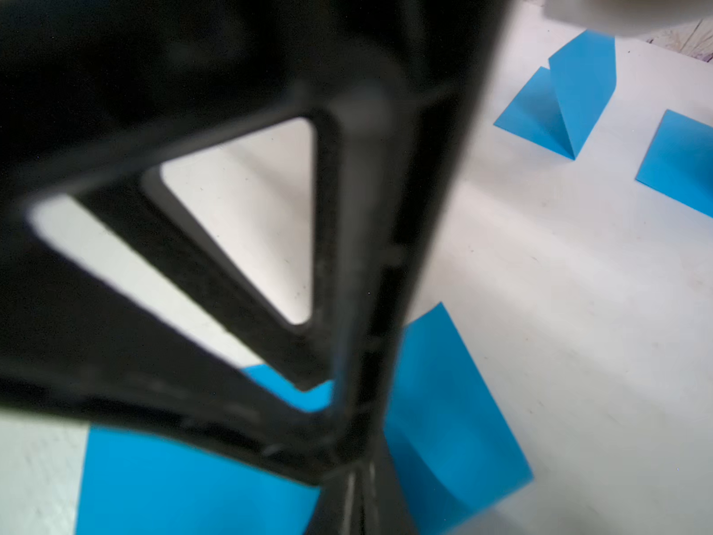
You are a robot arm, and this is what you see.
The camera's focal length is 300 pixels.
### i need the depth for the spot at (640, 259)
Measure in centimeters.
roughly 15 cm

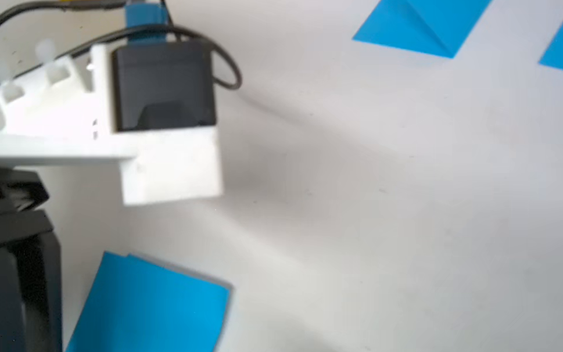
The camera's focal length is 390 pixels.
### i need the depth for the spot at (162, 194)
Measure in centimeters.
roughly 11 cm

